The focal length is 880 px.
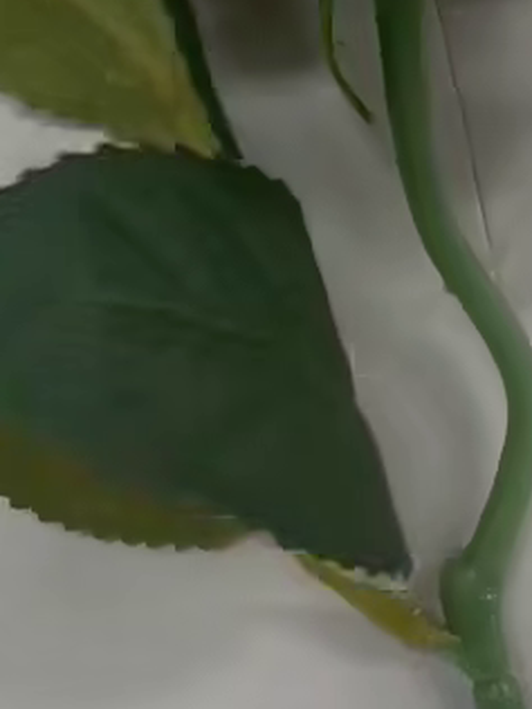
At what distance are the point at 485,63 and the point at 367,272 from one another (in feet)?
0.099

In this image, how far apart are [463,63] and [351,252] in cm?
2.7

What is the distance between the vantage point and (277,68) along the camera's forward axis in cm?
11.1

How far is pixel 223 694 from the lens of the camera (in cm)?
10.3

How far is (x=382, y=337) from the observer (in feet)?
0.355

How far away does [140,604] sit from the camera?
104 mm

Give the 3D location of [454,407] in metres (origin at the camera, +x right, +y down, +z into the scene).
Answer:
(0.023, 0.007, 0.107)

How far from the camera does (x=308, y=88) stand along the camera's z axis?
11.1 cm

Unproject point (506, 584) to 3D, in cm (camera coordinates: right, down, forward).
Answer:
(2.9, 2.8, 10.5)

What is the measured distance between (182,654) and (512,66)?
0.083 meters

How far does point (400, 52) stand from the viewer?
0.355 feet

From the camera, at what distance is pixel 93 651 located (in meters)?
0.103

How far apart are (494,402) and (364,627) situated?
0.032m

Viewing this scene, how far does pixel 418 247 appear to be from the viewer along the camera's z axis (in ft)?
0.359

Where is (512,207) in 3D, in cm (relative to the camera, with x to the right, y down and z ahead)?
(3.0, -1.8, 11.0)

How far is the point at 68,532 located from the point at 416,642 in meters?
0.044

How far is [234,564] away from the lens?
0.105 metres

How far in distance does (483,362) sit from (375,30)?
43mm
